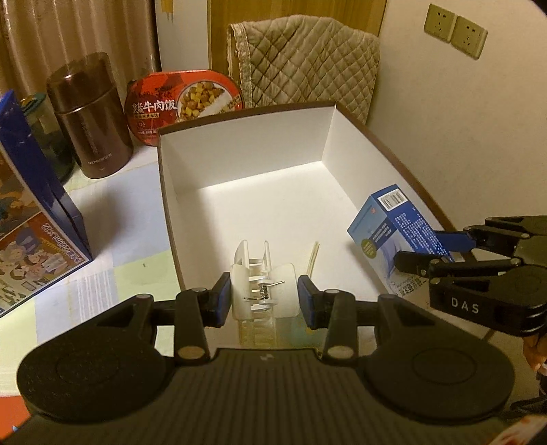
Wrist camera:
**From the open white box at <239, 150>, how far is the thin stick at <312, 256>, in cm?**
About 16.6cm.

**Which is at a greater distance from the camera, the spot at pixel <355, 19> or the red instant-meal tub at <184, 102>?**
The spot at pixel <355, 19>.

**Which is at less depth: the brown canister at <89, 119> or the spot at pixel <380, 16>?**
The brown canister at <89, 119>.

